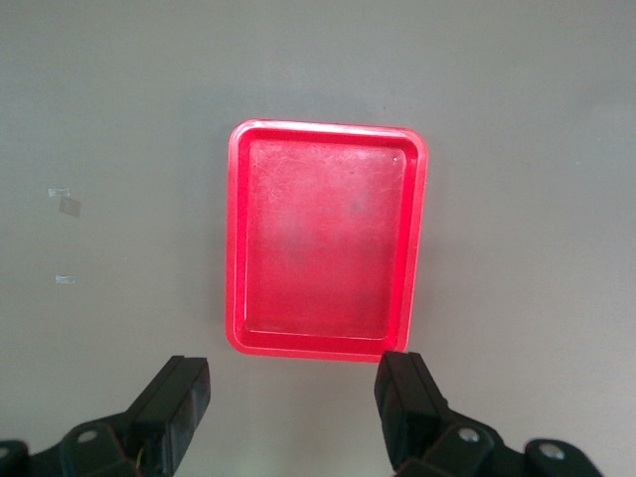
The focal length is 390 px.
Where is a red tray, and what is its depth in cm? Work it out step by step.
Position in the image: (325, 198)
Opposite edges: (315, 358), (329, 124)
Span in the image = √((329 − 315)² + (358 − 124)²) = 234 px
True span ≈ 33.0 cm
Distance = focal length × true span / span in the image = 390 × 33.0 / 234 = 55.0 cm
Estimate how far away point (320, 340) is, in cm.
57.6
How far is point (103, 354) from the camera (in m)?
0.595
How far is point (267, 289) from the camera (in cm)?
56.9
